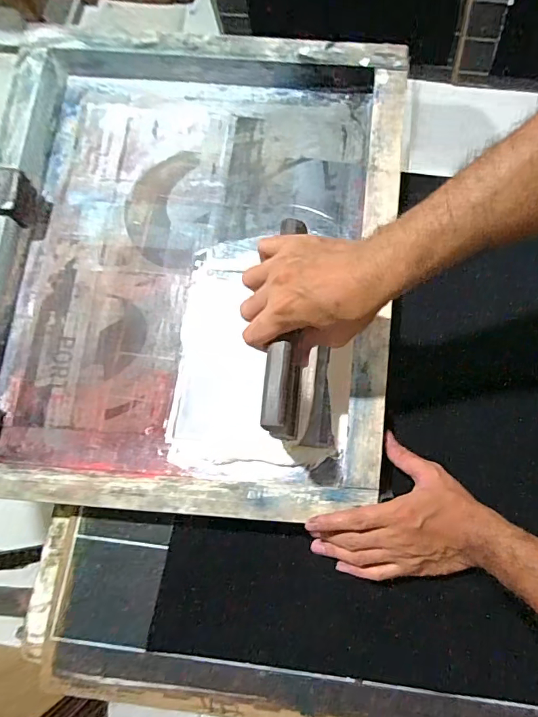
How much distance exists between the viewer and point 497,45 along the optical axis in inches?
51.53

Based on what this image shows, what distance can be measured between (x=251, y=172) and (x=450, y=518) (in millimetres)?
466

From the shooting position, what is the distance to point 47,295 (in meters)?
0.578

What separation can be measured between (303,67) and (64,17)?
5.175 feet

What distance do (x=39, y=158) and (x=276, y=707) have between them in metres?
0.674

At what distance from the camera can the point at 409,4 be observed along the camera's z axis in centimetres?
126.7

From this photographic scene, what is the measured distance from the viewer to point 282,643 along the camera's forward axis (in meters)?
0.411

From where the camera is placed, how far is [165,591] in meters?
0.446

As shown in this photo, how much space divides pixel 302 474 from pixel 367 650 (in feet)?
0.611

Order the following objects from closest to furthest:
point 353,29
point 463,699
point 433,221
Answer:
1. point 433,221
2. point 463,699
3. point 353,29

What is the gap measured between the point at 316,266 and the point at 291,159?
27.3 cm

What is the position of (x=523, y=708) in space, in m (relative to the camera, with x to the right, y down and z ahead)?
(0.241, 0.335, 0.333)

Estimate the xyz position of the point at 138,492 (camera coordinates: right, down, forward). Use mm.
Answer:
(-118, 137, 448)

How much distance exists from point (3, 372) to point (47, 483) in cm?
15.5

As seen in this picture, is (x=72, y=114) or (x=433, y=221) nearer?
(x=433, y=221)

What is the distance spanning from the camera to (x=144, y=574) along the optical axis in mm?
455

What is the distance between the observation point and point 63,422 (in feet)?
1.733

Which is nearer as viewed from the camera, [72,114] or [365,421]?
[365,421]

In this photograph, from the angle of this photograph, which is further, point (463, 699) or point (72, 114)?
point (72, 114)

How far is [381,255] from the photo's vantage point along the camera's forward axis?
332 millimetres

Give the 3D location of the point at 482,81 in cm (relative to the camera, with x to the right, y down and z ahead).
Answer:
(71.0, -87.5, 140.3)

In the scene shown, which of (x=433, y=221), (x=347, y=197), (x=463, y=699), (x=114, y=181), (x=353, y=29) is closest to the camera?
(x=433, y=221)

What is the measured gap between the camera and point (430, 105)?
1450mm
